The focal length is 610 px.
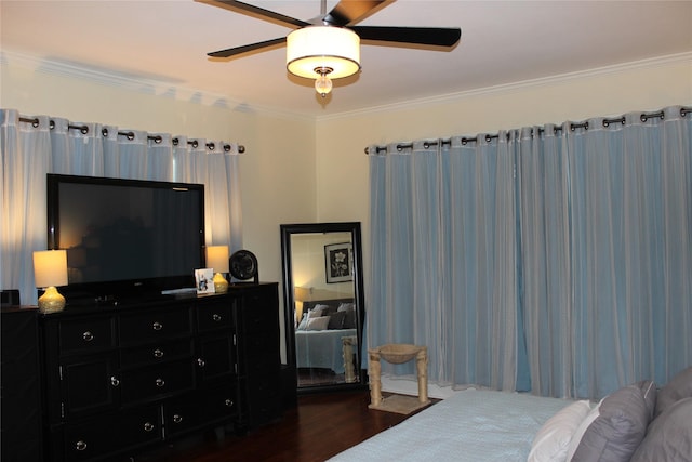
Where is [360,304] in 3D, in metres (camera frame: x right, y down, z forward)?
(0.14, 0.69, 5.73)

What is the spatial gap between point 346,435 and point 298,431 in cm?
38

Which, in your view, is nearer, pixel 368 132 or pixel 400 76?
pixel 400 76

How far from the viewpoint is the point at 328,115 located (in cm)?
597

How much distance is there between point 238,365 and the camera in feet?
14.5

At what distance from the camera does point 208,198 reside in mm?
4867

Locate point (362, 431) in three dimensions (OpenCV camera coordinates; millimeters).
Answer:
(122, 1461, 4441)

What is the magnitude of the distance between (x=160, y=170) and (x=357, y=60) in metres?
2.61

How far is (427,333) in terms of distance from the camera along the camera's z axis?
17.3 ft

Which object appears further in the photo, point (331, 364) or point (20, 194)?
point (331, 364)

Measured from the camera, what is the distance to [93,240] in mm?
3871

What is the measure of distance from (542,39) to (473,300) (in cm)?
220

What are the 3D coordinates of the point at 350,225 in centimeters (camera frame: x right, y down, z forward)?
(5, -5, 580)

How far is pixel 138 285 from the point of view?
4113 millimetres

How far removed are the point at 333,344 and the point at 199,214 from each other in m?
1.85

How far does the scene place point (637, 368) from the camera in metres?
4.33

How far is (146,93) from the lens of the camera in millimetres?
4543

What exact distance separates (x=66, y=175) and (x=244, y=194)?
183 centimetres

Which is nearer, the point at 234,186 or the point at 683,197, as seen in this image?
the point at 683,197

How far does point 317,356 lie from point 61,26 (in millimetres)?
3441

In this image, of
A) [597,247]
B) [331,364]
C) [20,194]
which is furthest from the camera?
[331,364]

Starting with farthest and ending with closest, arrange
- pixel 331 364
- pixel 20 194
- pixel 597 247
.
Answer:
pixel 331 364 > pixel 597 247 > pixel 20 194

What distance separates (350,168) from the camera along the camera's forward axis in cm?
595
